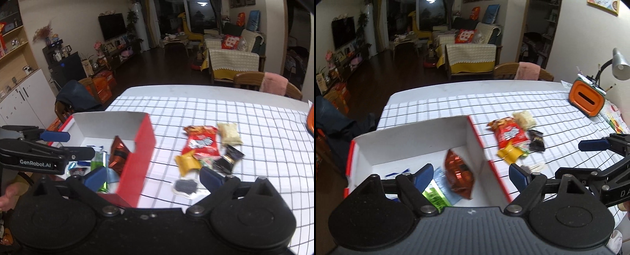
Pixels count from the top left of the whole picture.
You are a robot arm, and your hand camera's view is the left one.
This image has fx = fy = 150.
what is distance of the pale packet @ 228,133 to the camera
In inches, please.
It's 13.9 inches away.

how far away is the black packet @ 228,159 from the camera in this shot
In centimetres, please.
31.1 centimetres from the camera.

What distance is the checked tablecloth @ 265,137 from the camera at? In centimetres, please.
The checked tablecloth @ 265,137 sits about 35.9 centimetres away.

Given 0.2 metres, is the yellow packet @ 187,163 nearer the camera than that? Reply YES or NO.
NO

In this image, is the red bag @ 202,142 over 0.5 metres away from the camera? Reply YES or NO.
NO

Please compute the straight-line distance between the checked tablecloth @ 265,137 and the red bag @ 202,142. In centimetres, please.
22.1 centimetres or so.

